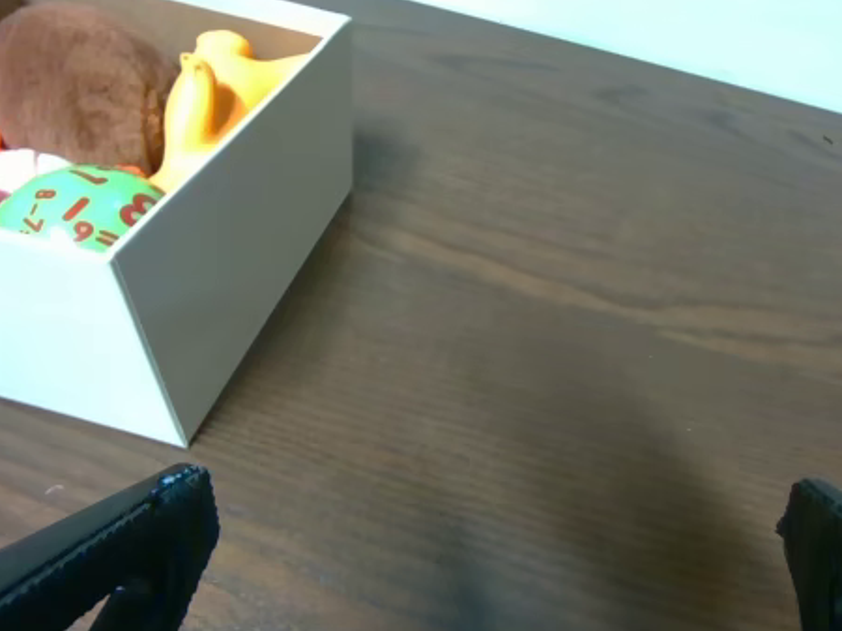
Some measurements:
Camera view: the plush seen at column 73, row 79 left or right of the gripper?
Left.
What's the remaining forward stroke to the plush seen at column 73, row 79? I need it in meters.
0.208 m.
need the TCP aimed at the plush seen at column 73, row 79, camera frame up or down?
Up.
